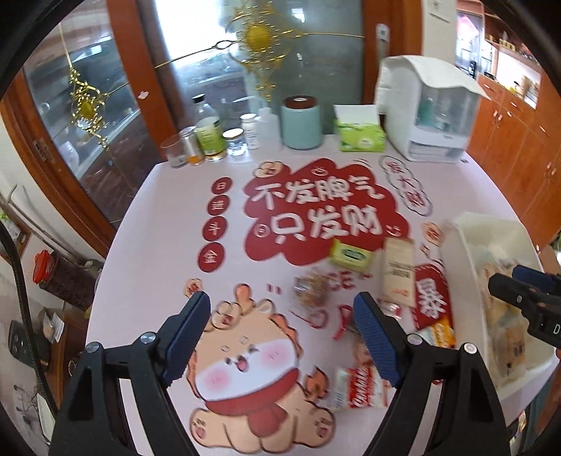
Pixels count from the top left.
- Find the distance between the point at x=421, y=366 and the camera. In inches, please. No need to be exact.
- 2 in
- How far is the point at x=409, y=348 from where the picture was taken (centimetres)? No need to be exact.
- 6 cm
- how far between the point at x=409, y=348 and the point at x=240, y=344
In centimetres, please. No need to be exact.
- 27 cm
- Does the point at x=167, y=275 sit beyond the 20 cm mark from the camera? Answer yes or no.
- Yes
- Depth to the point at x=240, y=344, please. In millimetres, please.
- 282 mm
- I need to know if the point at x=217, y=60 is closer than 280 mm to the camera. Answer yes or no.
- No
